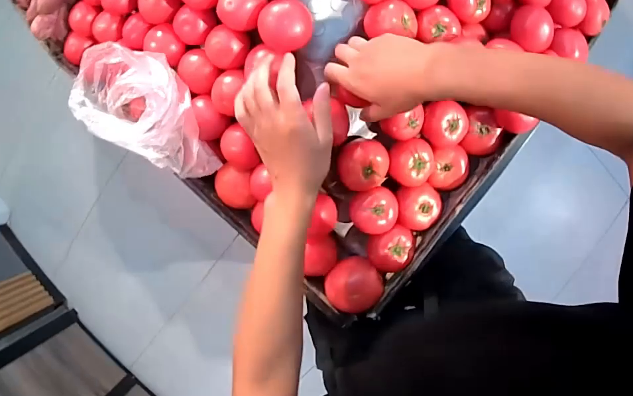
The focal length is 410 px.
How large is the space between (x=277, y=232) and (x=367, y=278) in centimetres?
20.5

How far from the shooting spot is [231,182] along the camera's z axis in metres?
0.624

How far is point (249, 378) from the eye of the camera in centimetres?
43.1

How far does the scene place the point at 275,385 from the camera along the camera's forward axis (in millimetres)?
431

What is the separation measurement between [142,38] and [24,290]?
1507 mm

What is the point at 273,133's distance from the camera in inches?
17.73

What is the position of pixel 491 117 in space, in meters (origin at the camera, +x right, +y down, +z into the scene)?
(0.267, -0.120, 0.576)

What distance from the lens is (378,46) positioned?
0.448 metres

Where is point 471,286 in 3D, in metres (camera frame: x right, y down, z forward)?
(0.262, 0.151, 0.647)

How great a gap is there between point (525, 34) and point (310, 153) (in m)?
0.342

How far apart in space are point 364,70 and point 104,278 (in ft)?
5.622

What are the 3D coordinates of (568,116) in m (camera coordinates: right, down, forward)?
(0.231, -0.072, 0.317)

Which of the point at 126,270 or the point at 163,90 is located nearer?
the point at 163,90

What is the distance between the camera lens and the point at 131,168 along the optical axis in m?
1.479

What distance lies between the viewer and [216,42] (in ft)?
1.697

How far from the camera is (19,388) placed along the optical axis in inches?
43.82

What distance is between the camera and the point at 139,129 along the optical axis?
52.6cm

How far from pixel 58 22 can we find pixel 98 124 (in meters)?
0.274

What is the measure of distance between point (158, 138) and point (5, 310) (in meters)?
1.418

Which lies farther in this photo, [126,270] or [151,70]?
[126,270]
